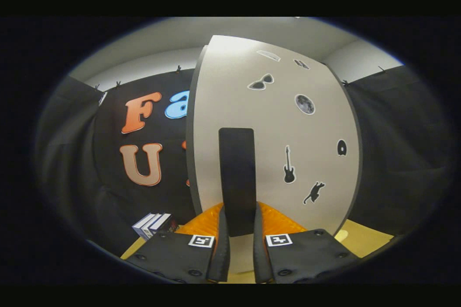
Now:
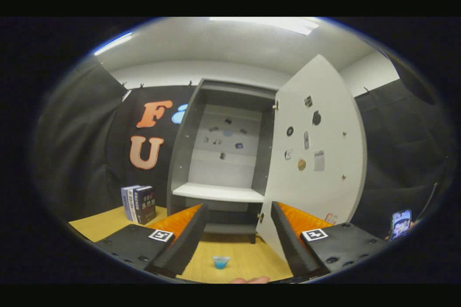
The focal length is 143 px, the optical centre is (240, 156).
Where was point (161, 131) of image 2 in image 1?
[156, 133]
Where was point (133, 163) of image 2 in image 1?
[134, 180]
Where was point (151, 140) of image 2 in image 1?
[145, 147]
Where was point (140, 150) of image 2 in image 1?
[136, 163]
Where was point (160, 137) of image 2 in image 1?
[156, 142]
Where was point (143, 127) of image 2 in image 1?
[131, 132]
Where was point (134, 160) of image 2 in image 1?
[133, 177]
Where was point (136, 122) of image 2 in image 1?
[121, 127]
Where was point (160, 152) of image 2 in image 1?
[162, 161]
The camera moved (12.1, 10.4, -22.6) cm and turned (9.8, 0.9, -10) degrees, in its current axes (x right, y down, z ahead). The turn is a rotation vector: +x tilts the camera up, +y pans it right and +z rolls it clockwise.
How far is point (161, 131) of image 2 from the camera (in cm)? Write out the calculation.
In image 1: (156, 133)
Lens distortion: too large to triangulate
Depth ≈ 98.6 cm
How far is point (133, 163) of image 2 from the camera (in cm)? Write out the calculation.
In image 1: (134, 180)
Lens distortion: too large to triangulate
Depth ≈ 90.7 cm
